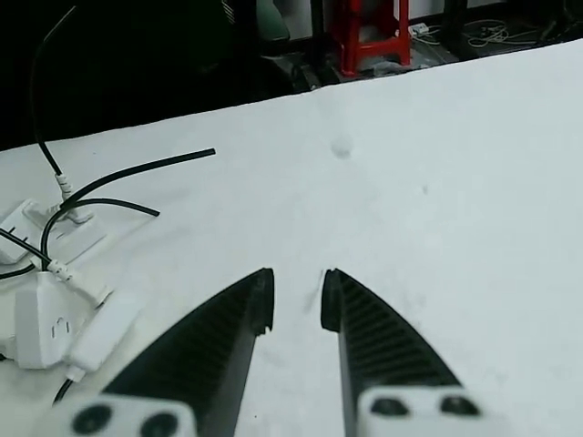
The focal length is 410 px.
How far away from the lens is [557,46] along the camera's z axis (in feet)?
1.518

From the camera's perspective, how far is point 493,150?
35.2 centimetres

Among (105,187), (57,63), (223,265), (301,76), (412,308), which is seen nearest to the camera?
(412,308)

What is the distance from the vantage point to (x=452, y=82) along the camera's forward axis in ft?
1.414

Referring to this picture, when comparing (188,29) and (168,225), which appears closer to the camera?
(168,225)

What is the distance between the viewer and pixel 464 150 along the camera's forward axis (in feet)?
1.168

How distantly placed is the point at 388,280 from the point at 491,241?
80mm

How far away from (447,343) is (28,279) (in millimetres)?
297

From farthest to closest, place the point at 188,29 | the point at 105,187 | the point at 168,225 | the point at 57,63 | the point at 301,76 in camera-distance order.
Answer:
the point at 301,76, the point at 188,29, the point at 57,63, the point at 105,187, the point at 168,225

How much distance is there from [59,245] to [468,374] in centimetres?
29.1

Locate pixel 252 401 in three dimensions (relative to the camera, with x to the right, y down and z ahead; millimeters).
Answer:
(-27, 103, 231)

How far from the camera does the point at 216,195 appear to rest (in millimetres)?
348

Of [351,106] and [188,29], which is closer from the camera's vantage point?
[351,106]

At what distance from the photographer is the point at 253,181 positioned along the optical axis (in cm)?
35.5

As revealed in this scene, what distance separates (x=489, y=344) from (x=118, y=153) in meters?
0.358

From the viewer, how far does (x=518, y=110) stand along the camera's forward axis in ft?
1.269

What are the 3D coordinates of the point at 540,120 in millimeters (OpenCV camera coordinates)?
(218, -89, 374)

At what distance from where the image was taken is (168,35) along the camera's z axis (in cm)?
56.6

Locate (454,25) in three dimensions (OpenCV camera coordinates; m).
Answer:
(0.594, -0.746, 1.593)

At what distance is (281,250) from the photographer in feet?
0.988

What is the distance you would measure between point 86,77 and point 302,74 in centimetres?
33.2

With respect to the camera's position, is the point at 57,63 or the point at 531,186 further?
the point at 57,63

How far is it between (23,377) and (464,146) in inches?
14.54
